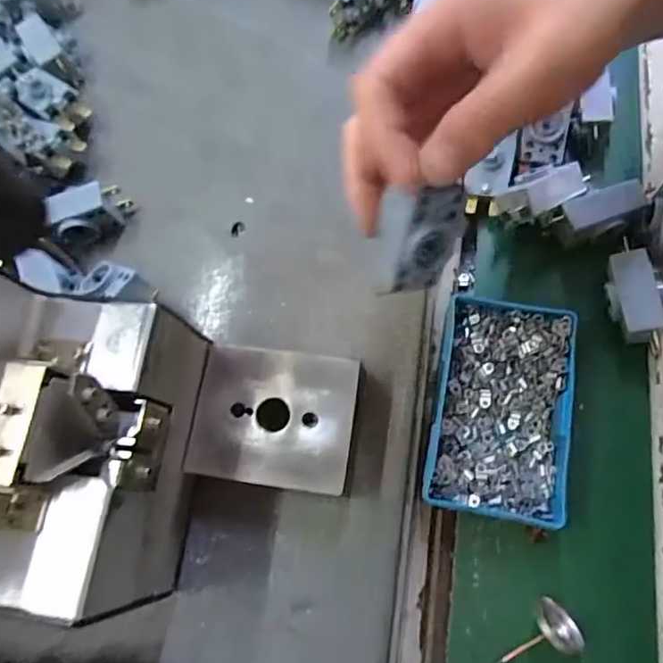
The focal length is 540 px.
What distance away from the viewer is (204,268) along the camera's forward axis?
330mm

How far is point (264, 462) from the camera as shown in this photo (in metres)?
0.262

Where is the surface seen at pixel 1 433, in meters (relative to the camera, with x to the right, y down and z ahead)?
(-0.119, 0.037, 0.201)

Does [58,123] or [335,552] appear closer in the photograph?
[335,552]

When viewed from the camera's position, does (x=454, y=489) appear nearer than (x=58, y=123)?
Yes

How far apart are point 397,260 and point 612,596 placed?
0.221 metres

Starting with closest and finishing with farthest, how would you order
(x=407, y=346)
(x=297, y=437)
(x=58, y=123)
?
(x=297, y=437)
(x=407, y=346)
(x=58, y=123)

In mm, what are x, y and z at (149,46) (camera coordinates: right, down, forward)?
(-131, -206, 388)

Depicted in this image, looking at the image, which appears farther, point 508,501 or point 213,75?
point 213,75

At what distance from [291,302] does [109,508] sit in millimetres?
145

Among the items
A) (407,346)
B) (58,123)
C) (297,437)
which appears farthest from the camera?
(58,123)

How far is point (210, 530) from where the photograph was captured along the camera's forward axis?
0.917 feet

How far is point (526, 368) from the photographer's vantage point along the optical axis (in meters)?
0.301

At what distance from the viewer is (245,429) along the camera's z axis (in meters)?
0.270

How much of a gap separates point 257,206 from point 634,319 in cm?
22.9

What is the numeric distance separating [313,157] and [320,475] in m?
0.194

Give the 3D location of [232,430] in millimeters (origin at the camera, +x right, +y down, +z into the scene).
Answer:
(-49, 49, 271)

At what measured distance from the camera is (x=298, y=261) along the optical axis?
1.053 ft

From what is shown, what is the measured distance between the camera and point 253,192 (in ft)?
1.115

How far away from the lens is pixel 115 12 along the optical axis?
40.1cm

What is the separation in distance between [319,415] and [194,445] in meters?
0.064

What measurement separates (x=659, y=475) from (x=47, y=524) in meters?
0.291

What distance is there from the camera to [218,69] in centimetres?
37.5
